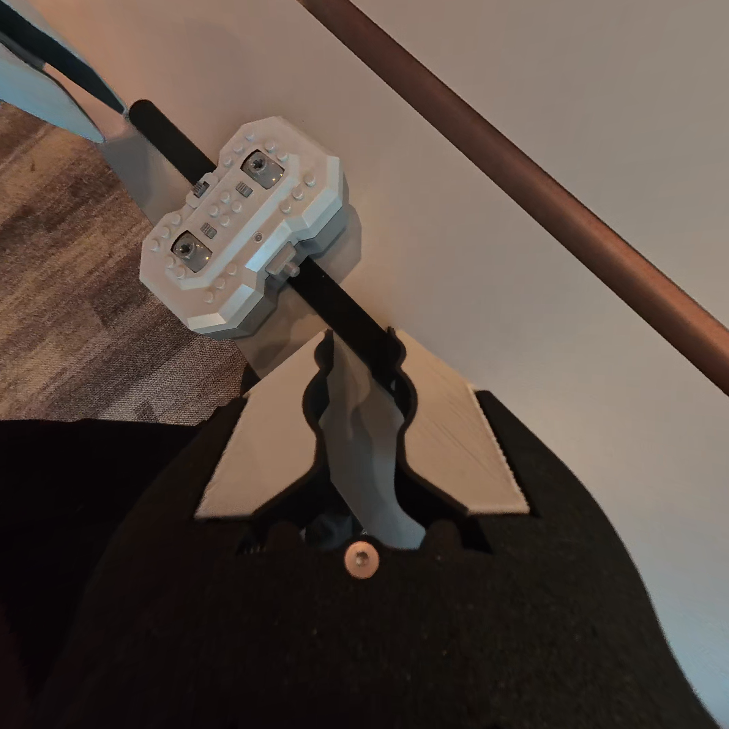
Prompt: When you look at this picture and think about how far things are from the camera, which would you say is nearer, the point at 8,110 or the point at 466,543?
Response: point at 466,543

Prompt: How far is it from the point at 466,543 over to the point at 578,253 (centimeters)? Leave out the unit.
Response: 15.4

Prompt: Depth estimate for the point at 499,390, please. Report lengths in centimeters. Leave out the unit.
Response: 14.2

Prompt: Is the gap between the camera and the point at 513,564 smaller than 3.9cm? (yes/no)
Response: no

